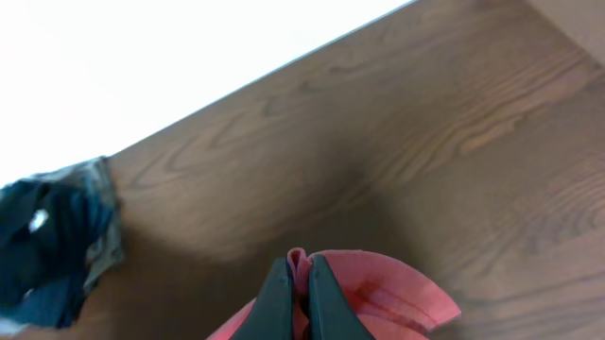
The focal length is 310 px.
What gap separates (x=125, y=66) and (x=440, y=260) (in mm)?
599

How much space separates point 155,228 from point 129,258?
0.075 meters

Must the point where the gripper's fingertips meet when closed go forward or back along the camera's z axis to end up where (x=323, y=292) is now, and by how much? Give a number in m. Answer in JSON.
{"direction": "back", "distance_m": 0.024}

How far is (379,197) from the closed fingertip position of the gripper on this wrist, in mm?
447

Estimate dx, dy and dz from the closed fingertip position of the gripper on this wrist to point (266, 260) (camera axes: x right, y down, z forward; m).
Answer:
(-0.058, 0.124, 0.438)

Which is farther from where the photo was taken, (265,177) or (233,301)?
(265,177)

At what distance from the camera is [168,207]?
24.43 inches

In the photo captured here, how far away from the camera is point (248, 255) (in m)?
0.543

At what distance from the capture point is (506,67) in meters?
0.544

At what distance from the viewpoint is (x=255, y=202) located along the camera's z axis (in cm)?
57.6

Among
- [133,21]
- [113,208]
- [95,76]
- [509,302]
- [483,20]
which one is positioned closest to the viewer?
[509,302]

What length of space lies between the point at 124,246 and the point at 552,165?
776mm

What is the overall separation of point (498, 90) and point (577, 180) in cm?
18.7

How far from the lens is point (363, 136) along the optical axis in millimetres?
567

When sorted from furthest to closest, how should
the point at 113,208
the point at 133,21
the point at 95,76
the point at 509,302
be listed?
the point at 113,208, the point at 95,76, the point at 133,21, the point at 509,302

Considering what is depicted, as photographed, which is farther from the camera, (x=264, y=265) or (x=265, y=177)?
(x=265, y=177)

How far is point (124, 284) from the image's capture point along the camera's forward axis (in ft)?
1.922

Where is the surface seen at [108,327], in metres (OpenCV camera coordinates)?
(-0.355, 0.295, 0.563)

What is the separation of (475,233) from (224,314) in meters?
0.426

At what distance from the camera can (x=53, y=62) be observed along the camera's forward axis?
0.466 m

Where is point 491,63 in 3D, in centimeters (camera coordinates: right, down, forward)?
(34.8, -19.1, 55.3)

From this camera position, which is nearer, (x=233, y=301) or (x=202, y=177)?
(x=233, y=301)

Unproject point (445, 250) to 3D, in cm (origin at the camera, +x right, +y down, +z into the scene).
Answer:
(22.3, 12.6, 46.6)

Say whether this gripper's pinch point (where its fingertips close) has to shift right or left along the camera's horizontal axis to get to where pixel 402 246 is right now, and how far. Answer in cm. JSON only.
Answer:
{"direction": "right", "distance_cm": 16.2}

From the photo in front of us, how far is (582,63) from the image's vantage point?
20.16 inches

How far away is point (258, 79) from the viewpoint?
2.214ft

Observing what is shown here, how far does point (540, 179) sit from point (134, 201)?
744 mm
